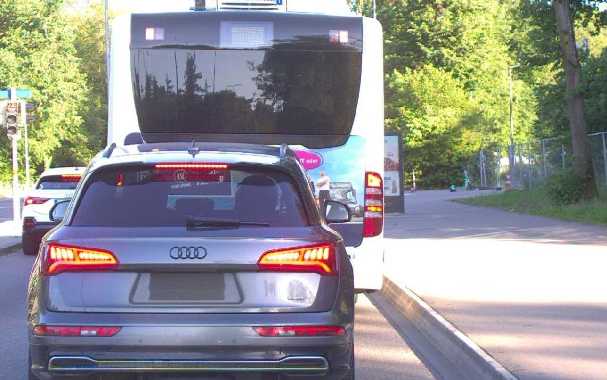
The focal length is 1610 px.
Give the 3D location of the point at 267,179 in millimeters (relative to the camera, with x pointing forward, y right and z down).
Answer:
(9246, -207, -61)

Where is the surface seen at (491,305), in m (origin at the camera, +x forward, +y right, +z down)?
(15.29, 1.77, 1.08)

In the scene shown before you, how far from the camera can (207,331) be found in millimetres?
8616

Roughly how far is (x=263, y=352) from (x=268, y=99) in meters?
6.08

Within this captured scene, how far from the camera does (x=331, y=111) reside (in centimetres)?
1450

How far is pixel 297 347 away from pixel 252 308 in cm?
32

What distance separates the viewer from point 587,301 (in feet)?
50.6

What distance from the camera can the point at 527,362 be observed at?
11.1 m

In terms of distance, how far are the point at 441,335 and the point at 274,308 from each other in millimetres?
5686

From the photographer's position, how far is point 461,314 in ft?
47.5

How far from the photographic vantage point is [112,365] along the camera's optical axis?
859cm

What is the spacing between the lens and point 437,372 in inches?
471

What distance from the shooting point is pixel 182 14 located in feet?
47.7

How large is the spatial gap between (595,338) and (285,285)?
14.2 ft

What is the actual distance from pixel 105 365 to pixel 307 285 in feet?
3.84

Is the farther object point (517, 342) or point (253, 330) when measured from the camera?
point (517, 342)

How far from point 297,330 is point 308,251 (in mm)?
472

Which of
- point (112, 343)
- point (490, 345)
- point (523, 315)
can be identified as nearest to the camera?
point (112, 343)

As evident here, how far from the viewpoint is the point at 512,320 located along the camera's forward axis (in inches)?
543

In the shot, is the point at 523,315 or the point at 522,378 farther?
the point at 523,315

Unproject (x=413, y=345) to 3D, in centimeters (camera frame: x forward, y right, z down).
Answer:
(1364, 93, 130)

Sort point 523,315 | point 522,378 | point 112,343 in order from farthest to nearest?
point 523,315
point 522,378
point 112,343

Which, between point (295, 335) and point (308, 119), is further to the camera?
point (308, 119)
